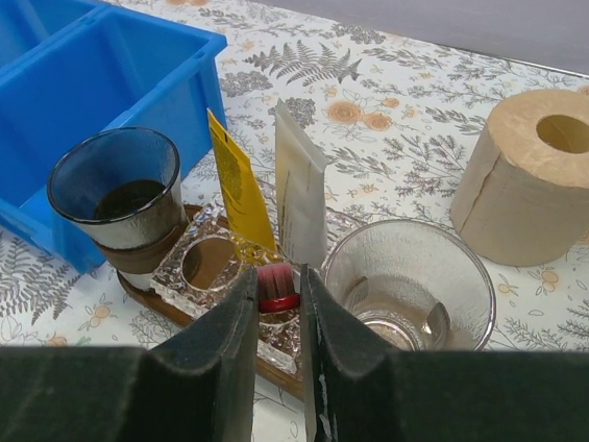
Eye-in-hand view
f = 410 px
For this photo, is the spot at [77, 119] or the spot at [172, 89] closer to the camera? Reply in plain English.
It's the spot at [172, 89].
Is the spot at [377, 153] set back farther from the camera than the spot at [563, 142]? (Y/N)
Y.
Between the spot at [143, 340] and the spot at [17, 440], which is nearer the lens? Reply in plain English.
Looks like the spot at [17, 440].
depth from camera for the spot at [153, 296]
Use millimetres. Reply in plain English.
I'd estimate 319 mm.
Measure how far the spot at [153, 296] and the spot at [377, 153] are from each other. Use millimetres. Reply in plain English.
Close to 269 mm.
